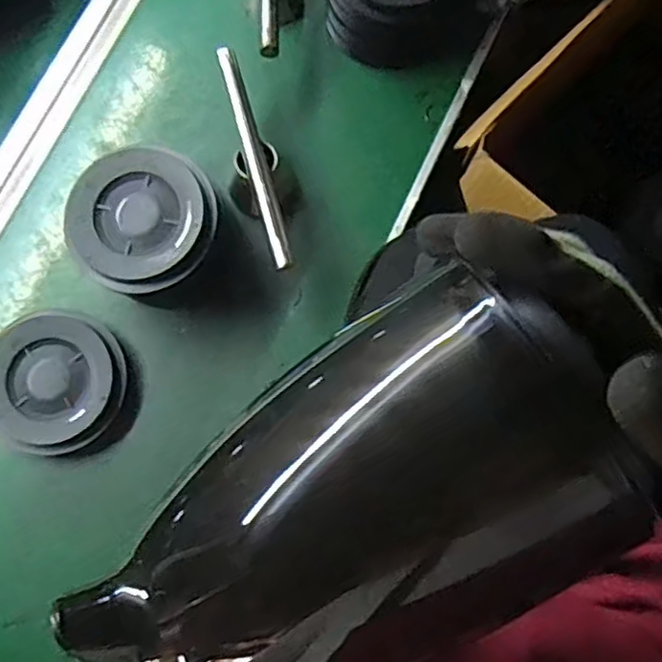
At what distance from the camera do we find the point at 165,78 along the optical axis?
2.112 feet

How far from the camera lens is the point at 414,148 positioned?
634mm

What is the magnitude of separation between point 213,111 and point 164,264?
193 millimetres

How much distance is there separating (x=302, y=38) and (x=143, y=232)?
27.3 cm

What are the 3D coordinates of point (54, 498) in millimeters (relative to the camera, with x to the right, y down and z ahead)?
(-242, 147, 577)

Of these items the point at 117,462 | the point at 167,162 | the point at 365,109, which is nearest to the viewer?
the point at 167,162

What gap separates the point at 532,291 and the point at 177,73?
1.759ft

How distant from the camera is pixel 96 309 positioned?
58.2 cm

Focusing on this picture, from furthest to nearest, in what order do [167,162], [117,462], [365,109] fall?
1. [365,109]
2. [117,462]
3. [167,162]

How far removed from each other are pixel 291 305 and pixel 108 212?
6.92 inches

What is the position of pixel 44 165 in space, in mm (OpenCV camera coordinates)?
(-271, -157, 623)

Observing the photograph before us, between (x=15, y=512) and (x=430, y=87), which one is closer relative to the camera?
(x=15, y=512)

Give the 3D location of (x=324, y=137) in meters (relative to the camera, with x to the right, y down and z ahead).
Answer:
(-0.006, -0.187, 0.637)

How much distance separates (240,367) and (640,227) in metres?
0.517

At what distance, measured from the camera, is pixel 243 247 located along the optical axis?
1.979 feet

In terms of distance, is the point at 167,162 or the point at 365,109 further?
the point at 365,109

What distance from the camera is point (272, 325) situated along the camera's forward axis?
0.601 metres

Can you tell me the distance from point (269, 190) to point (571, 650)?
0.402 meters

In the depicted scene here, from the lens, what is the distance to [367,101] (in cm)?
64.8

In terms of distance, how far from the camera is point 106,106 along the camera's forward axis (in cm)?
63.7

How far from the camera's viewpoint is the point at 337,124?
2.105ft

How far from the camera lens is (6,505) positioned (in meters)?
0.572
